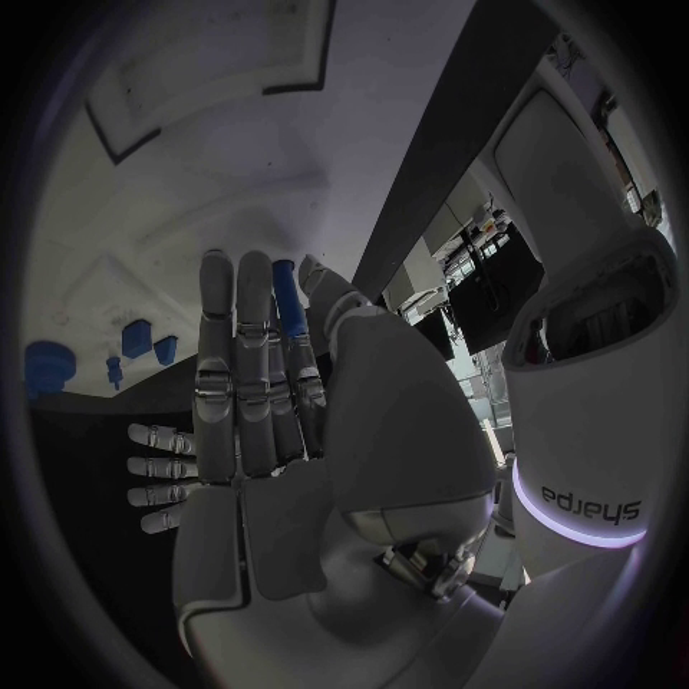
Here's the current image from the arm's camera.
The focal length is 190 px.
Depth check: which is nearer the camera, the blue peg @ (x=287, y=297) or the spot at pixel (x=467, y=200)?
blue peg @ (x=287, y=297)
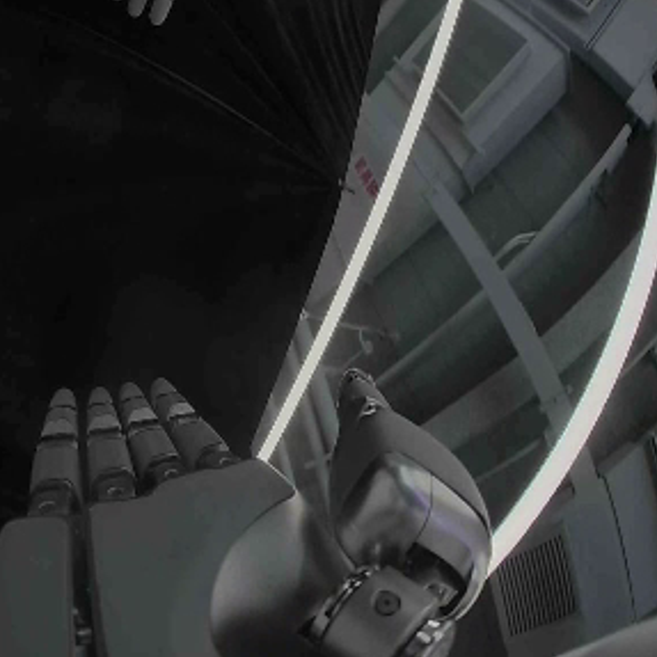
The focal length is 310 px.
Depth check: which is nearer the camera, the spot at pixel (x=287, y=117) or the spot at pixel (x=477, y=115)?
spot at pixel (x=287, y=117)
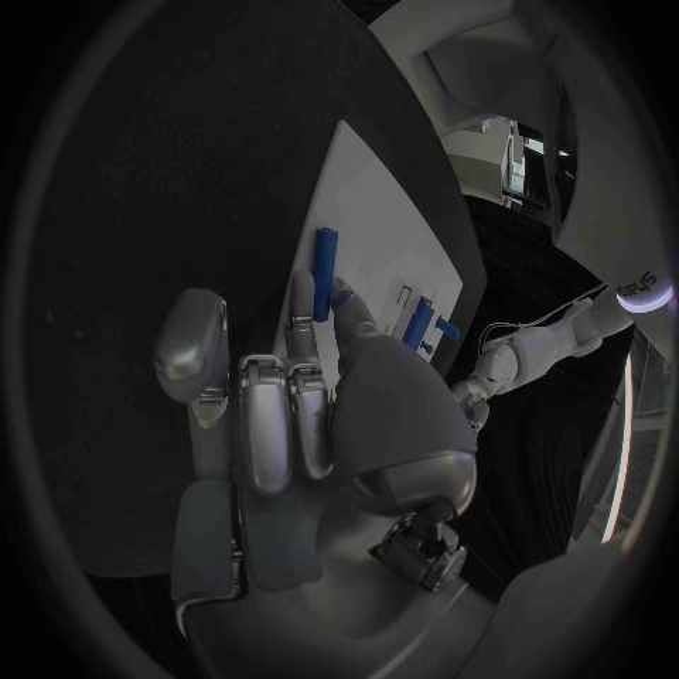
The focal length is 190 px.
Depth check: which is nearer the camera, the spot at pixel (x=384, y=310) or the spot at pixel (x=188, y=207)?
spot at pixel (x=188, y=207)
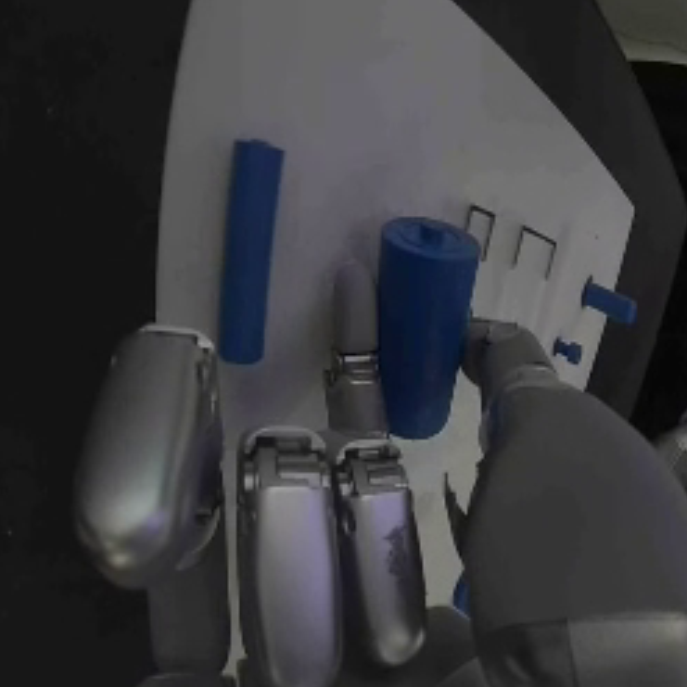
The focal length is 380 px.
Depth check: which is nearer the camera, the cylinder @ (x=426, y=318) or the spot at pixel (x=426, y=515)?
cylinder @ (x=426, y=318)
